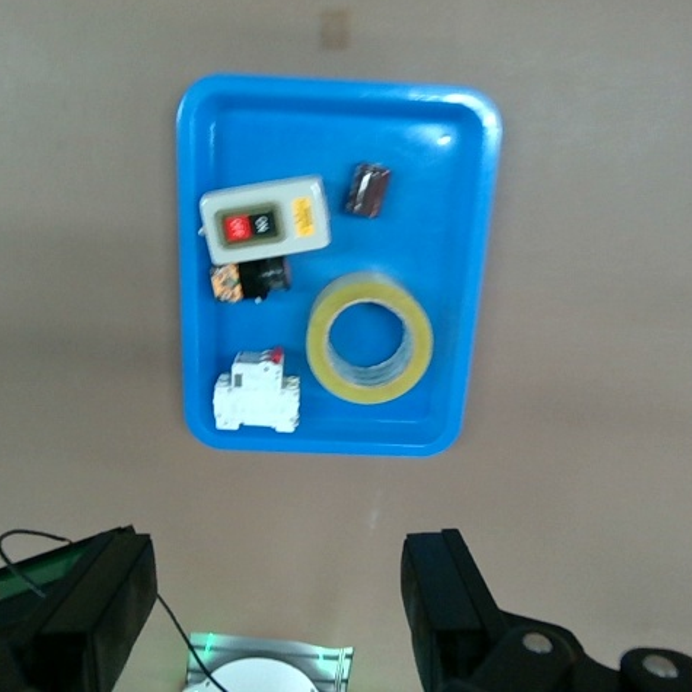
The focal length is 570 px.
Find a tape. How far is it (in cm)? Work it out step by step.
Pixel: (373, 385)
Endpoints: (369, 273), (369, 404)
Size in the image = 404 - 273 = 131 px
Actual size ≈ 11.8 cm
Distance from the camera = focal length * actual size / size in the image = 570 * 11.8 / 131 = 51.3 cm
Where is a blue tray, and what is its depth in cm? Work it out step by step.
Pixel: (246, 127)
Endpoints: (325, 451), (341, 82)
Size in the image = sqrt((341 - 325)^2 + (451 - 82)^2) = 369 px
Actual size ≈ 33.0 cm
Distance from the camera = focal length * actual size / size in the image = 570 * 33.0 / 369 = 51.0 cm
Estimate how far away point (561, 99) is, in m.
0.475
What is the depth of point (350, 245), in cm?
51.7
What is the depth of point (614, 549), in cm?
61.8
